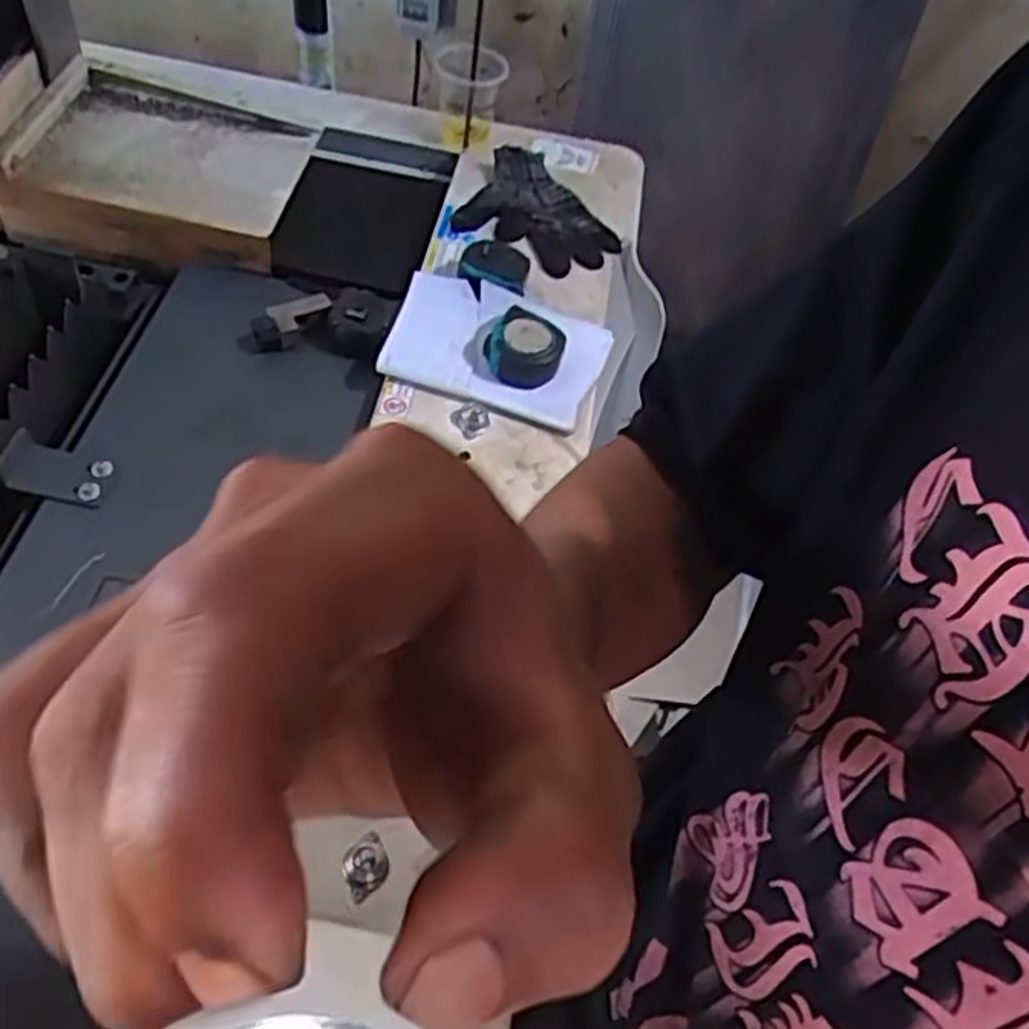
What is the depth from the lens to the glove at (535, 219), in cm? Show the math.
Opposite edges: (481, 187), (621, 251)
Real size across the line of sight ≈ 18.1 cm
Size in pixels = √((621 - 481)² + (251 - 187)²) = 154 px
Focal length ≈ 910 px
Distance from the camera = focal length × real size / size in pixels = 910 × 18.1 / 154 = 107.0 cm
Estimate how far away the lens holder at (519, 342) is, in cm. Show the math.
Opposite edges: (487, 334), (558, 368)
Real size across the line of sight ≈ 7.9 cm
Size in pixels = √((558 - 487)² + (368 - 334)²) = 79 px
Distance from the camera = focal length × real size / size in pixels = 910 × 7.9 / 79 = 91.0 cm
